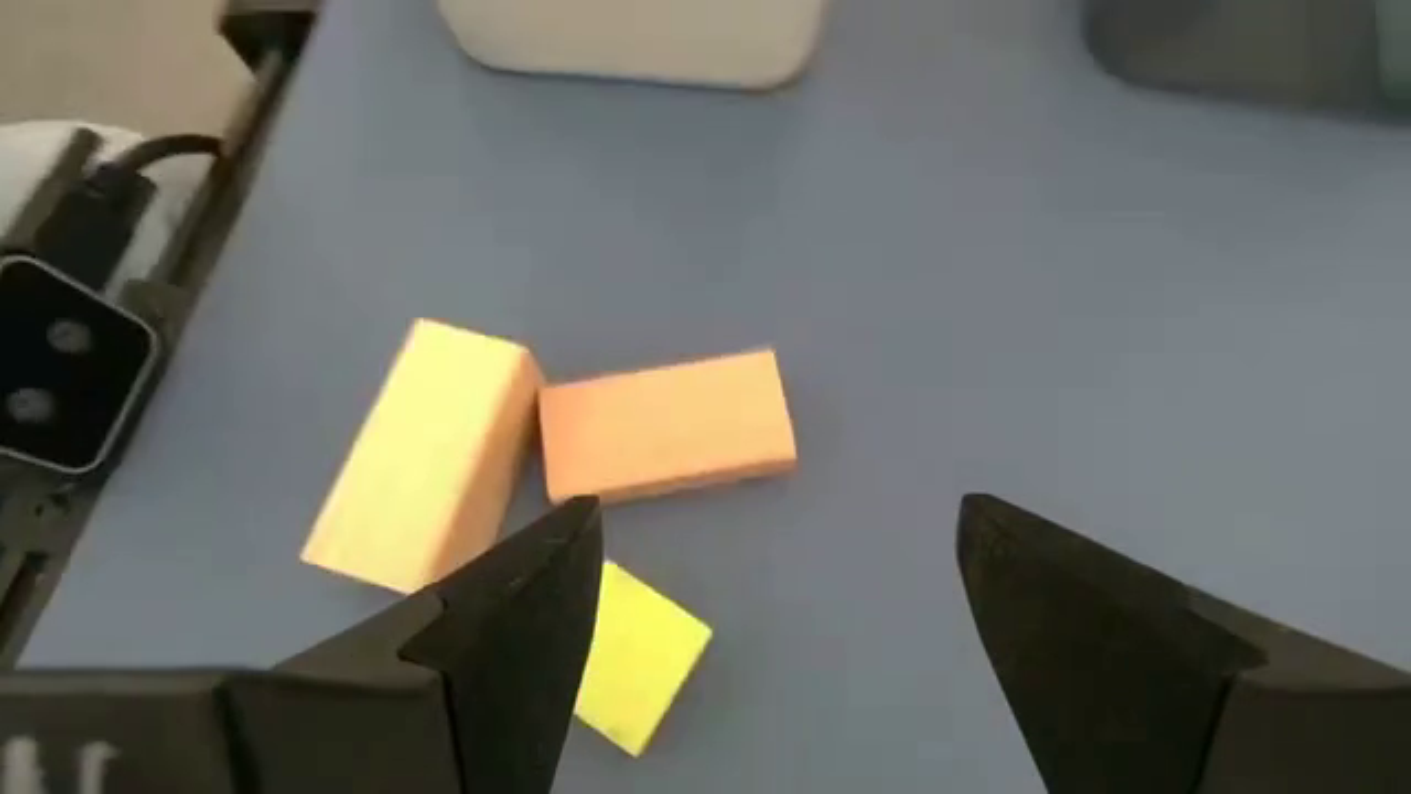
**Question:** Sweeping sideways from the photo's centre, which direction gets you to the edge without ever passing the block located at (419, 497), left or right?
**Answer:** Right

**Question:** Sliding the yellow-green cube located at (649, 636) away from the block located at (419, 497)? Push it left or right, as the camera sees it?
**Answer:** Right

